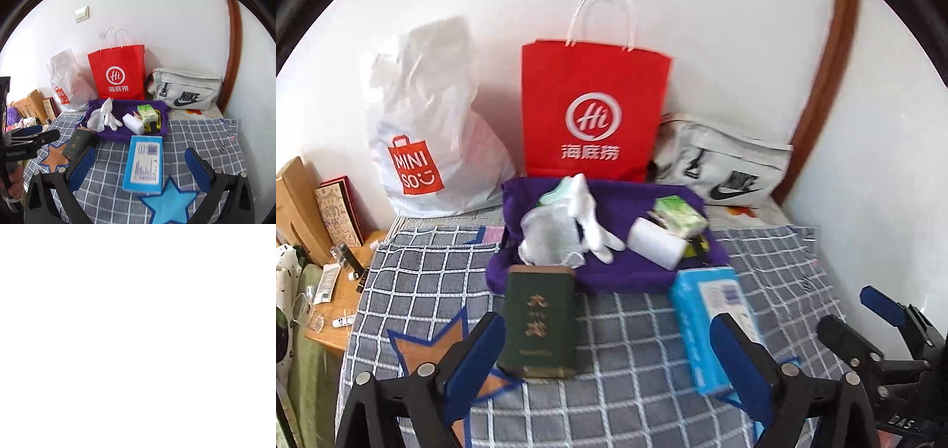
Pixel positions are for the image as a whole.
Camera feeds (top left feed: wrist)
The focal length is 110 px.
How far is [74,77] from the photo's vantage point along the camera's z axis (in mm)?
386

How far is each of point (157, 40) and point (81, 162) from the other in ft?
1.748

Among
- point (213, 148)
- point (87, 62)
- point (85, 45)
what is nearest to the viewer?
point (213, 148)

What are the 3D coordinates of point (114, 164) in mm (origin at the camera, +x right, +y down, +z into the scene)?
(-79, 146, 297)

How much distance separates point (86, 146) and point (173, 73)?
0.420 meters

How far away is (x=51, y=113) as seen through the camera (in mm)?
713

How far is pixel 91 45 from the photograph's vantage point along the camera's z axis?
42.2cm

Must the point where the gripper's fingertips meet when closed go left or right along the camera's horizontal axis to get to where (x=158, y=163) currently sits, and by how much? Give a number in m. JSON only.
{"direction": "right", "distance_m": 0.043}

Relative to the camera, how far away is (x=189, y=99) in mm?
423

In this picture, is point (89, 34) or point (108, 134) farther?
point (89, 34)

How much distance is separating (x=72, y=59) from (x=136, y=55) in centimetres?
28.0

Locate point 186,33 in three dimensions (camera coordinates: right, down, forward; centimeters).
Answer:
(22.2, -40.0, 35.2)

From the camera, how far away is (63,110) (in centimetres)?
51.0

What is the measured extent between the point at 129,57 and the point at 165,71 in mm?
158

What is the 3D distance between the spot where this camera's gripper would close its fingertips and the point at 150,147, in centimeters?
15.3

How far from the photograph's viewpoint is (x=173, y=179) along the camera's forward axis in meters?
0.252

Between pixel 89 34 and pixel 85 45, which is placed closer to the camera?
pixel 89 34

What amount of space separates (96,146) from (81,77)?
1.138 feet

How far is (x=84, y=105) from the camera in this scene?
47.9 cm

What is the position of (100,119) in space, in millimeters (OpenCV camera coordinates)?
(-159, 9, 406)

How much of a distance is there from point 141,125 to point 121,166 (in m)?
0.145

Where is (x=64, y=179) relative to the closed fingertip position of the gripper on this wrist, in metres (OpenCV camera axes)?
(-0.057, 0.010, -0.076)

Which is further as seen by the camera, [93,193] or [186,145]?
[186,145]

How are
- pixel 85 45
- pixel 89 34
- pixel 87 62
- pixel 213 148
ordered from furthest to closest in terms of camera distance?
1. pixel 87 62
2. pixel 85 45
3. pixel 89 34
4. pixel 213 148

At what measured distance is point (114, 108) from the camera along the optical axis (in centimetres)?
49.6

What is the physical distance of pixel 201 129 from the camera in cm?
37.6

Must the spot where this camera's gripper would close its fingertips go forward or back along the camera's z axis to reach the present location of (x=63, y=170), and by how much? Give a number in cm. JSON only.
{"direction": "back", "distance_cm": 6.8}
